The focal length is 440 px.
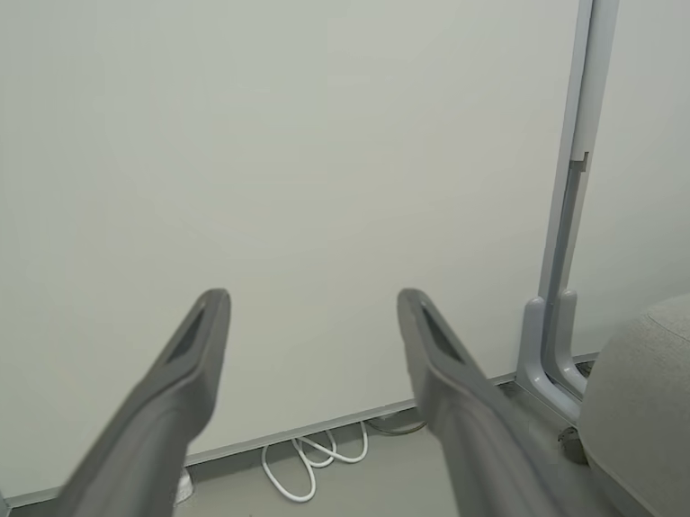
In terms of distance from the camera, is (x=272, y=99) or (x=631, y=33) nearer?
(x=272, y=99)

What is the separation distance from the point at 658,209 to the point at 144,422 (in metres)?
1.03

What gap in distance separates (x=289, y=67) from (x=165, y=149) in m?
0.19

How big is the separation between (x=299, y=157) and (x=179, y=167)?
6.18 inches

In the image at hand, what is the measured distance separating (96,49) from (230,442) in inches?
23.48

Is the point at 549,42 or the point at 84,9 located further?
the point at 549,42

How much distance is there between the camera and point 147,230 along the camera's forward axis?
56.3 cm

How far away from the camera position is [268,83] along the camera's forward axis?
21.96 inches

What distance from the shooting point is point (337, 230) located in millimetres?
654

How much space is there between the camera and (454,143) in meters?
0.67

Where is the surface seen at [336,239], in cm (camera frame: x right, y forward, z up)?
(-1.4, 65.9, 2.8)

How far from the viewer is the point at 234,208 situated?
0.59 meters

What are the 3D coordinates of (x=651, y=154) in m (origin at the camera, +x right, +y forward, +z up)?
(0.556, 0.817, 0.190)

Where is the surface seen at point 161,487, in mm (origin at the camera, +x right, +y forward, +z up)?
(-29, 67, -36)

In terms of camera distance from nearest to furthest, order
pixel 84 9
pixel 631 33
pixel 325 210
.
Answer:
pixel 84 9 → pixel 325 210 → pixel 631 33

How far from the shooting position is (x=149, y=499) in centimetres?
6.2

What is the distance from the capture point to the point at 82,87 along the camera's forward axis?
0.49m

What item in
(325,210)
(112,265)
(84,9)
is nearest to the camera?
(84,9)

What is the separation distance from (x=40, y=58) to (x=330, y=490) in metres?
0.73

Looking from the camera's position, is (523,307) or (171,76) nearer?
(171,76)

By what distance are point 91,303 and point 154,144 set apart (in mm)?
229

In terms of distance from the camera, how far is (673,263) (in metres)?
0.94

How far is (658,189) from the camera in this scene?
0.85m
